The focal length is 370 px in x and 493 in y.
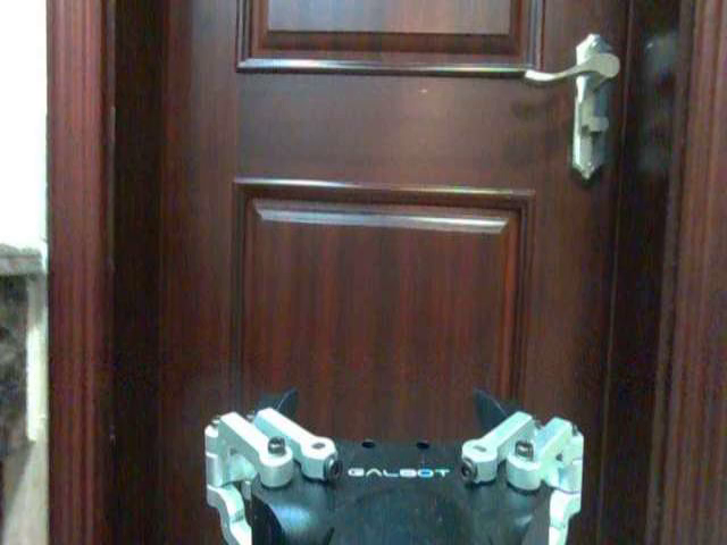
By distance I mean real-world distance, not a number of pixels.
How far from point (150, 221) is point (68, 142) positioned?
0.119m

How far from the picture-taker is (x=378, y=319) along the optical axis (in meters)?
0.547

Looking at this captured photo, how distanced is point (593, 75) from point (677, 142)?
11.9 cm

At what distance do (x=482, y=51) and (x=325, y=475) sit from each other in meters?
0.529

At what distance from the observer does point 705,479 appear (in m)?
0.405

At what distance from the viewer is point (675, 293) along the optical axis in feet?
1.355

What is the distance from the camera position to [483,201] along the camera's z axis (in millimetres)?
529

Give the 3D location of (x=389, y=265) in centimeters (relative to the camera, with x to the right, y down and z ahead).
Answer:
(2.9, -1.2, 54.3)

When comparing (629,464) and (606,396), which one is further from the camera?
(606,396)

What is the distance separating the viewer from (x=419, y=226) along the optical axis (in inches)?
21.19

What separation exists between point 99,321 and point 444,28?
55.5 cm

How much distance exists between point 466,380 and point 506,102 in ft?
1.006

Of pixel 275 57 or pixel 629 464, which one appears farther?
pixel 275 57

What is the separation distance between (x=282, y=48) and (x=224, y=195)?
18.8 centimetres

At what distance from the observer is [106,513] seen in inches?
18.89

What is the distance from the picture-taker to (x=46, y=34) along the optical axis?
0.452 m

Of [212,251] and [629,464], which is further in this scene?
[212,251]

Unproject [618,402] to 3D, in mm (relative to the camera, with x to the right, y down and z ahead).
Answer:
(334, 127, 489)

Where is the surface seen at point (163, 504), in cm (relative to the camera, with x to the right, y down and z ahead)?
(-32.7, 27.1, 57.3)

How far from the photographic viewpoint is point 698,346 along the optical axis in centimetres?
40.5

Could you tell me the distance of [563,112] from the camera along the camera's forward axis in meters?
0.516
